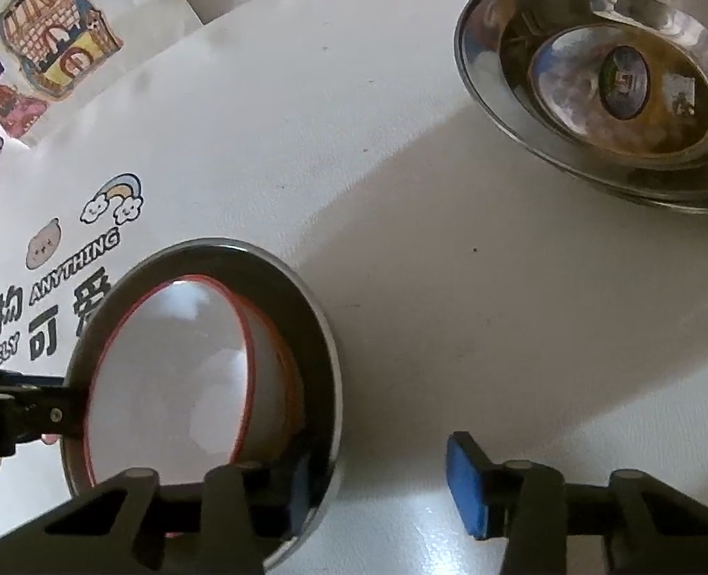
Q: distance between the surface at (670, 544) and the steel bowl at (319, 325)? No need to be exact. 11 cm
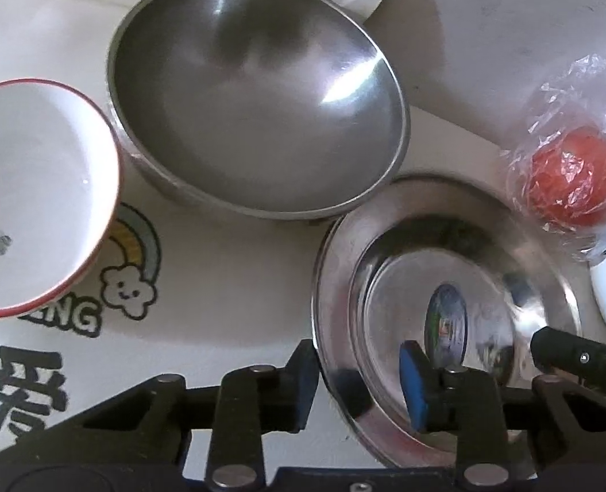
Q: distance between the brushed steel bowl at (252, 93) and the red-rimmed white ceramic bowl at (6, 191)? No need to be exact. 12 cm
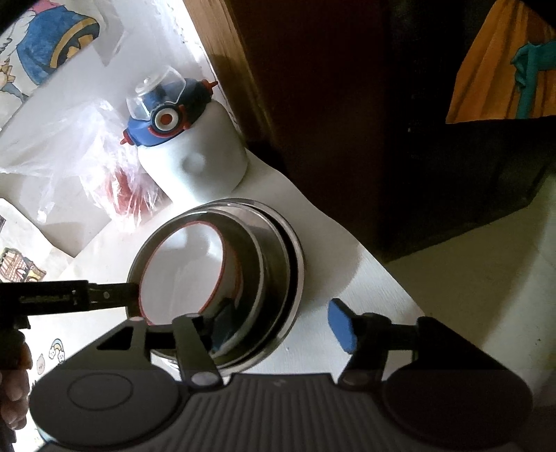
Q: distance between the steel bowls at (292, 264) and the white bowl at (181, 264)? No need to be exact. 8 cm
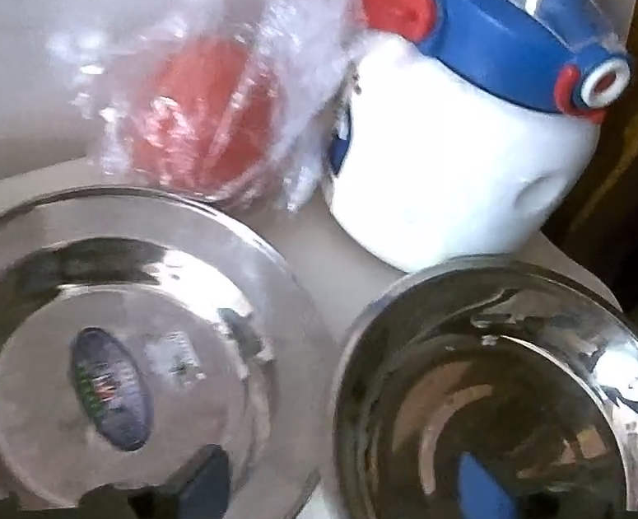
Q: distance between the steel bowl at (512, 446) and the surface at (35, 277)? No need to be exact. 20 cm
